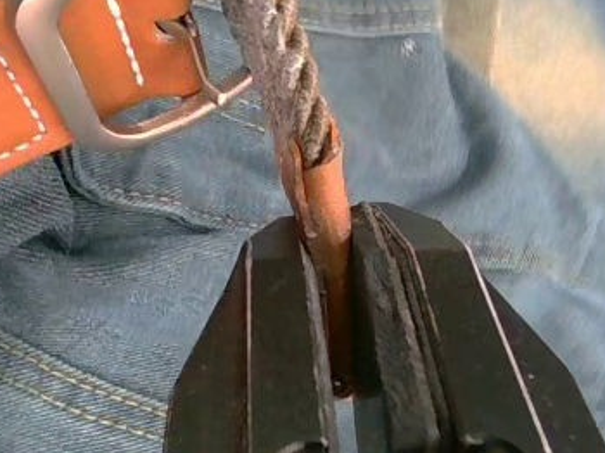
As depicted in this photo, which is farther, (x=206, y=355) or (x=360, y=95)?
(x=360, y=95)

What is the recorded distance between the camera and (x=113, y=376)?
146 mm

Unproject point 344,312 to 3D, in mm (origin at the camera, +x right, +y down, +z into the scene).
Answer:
(5, 10, 84)

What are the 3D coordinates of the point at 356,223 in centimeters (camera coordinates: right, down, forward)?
(0.7, 0.0, 8.6)

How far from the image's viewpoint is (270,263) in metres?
0.078

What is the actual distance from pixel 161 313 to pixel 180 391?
9.3 cm

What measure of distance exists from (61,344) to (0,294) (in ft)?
0.053

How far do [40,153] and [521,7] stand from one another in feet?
0.864

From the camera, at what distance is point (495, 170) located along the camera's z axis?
243mm

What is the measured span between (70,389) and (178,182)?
56 mm

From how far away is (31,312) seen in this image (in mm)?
136

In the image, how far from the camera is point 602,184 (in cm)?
32.5

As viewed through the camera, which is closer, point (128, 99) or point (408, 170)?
point (128, 99)

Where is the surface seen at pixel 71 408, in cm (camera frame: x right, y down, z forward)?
(-4.8, 3.8, 13.9)

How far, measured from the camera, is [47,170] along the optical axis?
0.469 ft

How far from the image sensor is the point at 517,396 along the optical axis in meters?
0.062

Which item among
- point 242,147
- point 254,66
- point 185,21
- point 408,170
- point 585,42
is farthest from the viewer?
point 585,42

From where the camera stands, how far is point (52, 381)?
0.450 ft

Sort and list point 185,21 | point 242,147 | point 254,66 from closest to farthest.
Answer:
point 254,66 → point 185,21 → point 242,147

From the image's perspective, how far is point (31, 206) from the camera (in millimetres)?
142

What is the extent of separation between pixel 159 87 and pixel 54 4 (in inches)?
1.22

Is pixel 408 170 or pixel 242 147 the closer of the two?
pixel 242 147

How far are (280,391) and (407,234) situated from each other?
0.028m
